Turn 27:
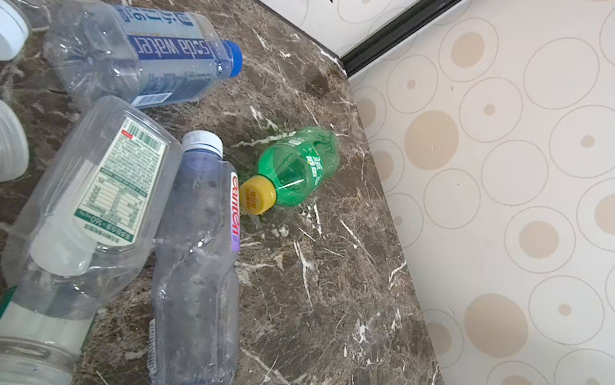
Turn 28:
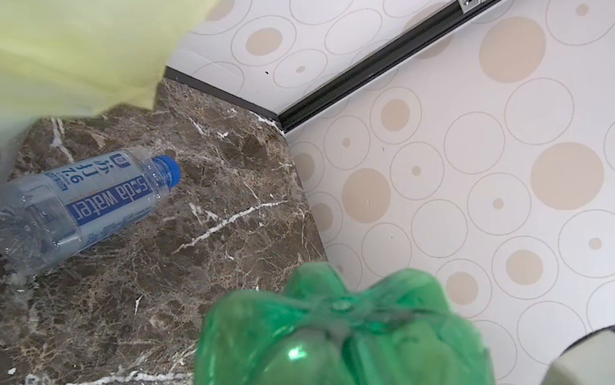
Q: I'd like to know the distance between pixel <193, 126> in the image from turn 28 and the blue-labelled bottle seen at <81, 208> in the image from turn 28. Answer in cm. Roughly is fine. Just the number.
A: 26
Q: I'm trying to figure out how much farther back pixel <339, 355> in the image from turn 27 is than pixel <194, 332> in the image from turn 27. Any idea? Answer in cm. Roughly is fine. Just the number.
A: 17
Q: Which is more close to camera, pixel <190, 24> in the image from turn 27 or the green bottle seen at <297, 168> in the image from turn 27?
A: pixel <190, 24> in the image from turn 27
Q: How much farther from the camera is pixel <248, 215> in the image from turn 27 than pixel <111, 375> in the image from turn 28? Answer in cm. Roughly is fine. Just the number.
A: 7
